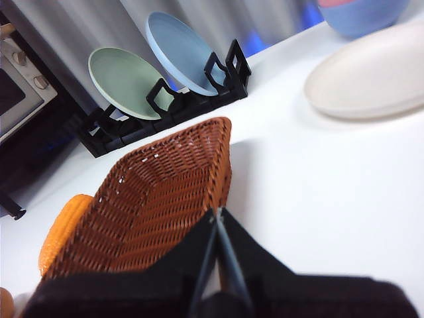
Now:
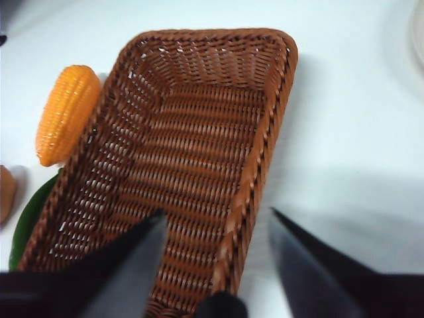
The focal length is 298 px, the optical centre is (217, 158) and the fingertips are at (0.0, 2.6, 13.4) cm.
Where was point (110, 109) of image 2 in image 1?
[102, 203]
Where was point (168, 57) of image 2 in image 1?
[149, 164]
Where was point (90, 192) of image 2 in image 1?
[82, 270]
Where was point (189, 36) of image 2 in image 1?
[160, 141]
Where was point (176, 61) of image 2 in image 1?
[155, 165]
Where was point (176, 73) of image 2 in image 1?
[156, 175]
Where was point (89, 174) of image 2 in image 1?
[81, 254]
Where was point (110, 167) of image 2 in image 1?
[102, 249]
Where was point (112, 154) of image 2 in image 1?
[104, 238]
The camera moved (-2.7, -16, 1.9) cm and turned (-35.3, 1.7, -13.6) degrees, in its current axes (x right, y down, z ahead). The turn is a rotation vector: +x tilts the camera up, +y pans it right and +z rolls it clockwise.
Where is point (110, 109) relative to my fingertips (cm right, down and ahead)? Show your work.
Match in image 1: (102, 203)
Lens distortion: small
With the camera's turn undone = (102, 203) rotated by (35.3, -1.7, 13.6) degrees = (91, -27)
Disparity in y = -27 − 109 = -136 px
Pixels from centre = -27 − 158 = -185 px
Depth = (focal length × move down − pixels from centre × move ahead) / disparity = (298 × (-16) − (-185) × 1.9) / (-136) = (-4768 − (-351.5)) / (-136) = -4416.5 / (-136) = 32.5 cm
Right of the camera = (x − centre x) × depth / focal length = (110 − 217) × 32.5 / 298 = -11.7 cm
Down from the camera = (y − centre y) × depth / focal length = (109 − 158) × 32.5 / 298 = -5.3 cm
From the fingertips = (right, down, depth) − fingertips = (-11.7, -5.3, 32.5) − (0.0, 2.6, 13.4) = (-11.7, -7.9, 19.1) cm
Would the fingertips close on that exact spot? no
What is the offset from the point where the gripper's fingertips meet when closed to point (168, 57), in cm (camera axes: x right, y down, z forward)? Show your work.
Match in image 1: (149, 164)
Lens distortion: small
With the camera's turn undone = (149, 164) rotated by (35.3, -1.7, 13.6) degrees = (149, -67)
Disparity in y = -67 − 57 = -124 px
Pixels from centre = -67 − 158 = -225 px
Depth = (focal length × move down − pixels from centre × move ahead) / disparity = (298 × (-16) − (-225) × 1.9) / (-124) = (-4768 − (-427.5)) / (-124) = -4340.5 / (-124) = 35.0 cm
Right of the camera ≈ -5.7 cm
Down from the camera ≈ -11.7 cm
From the fingertips = (right, down, depth) − fingertips = (-5.7, -11.7, 35.0) − (0.0, 2.6, 13.4) = (-5.7, -14.3, 21.6) cm
Would the fingertips close on that exact spot? no
